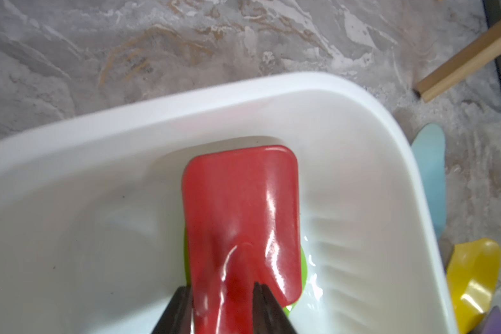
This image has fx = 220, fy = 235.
Q: Which would a vertical shutter slit moving right-to-left across the frame expose last, the wooden handle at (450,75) or the red shovel? Answer in JSON.
A: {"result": "the red shovel"}
Q: In the camera image, which way does the gripper travel when it goes straight from the red shovel over to the wooden handle: left or right? Answer in JSON.
A: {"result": "right"}
Q: If pixel size alone were used to judge real size, would that method overestimate or underestimate the red shovel relative to the wooden handle? Answer in JSON.
A: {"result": "overestimate"}
